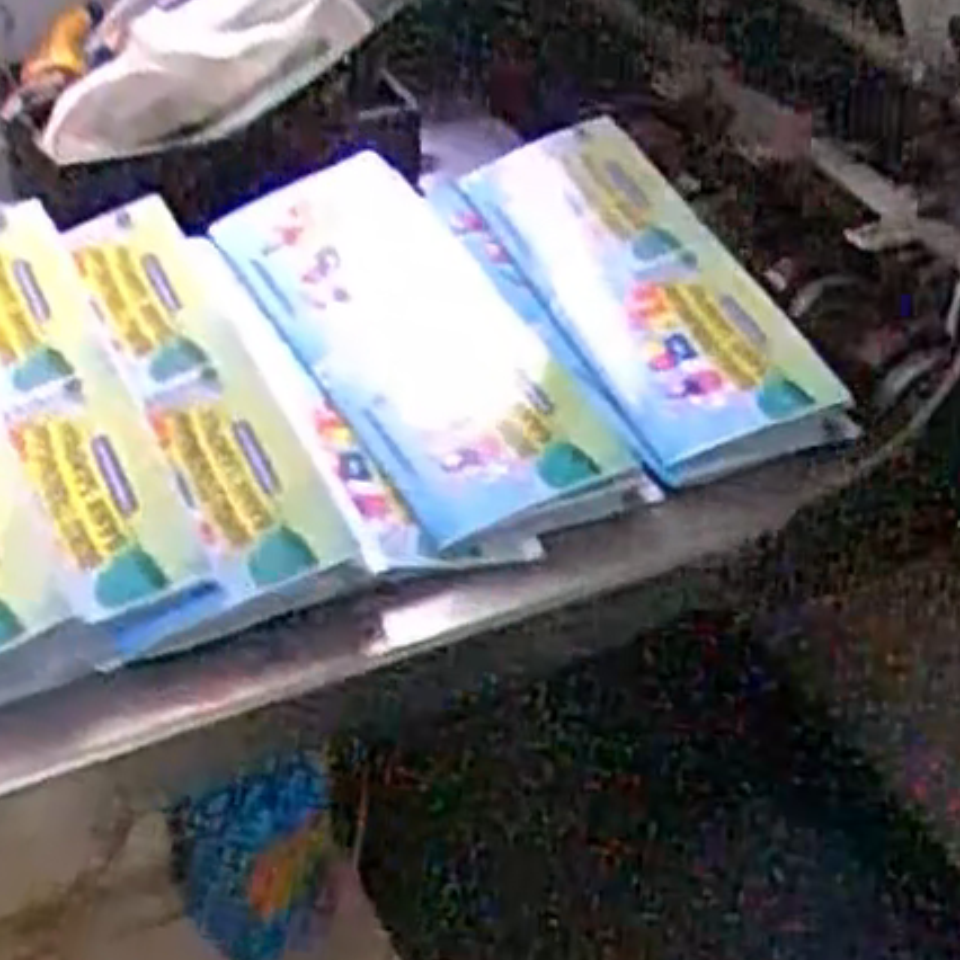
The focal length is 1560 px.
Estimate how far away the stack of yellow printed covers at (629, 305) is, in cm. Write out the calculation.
Edge pixels: (542, 137), (772, 462)
Actual size ≈ 23.0 cm
Apparent size = √((772 − 542)² + (462 − 137)²) = 398 px
Distance = focal length × actual size ÷ apparent size = 1560 × 23.0 ÷ 398 = 90.2 cm
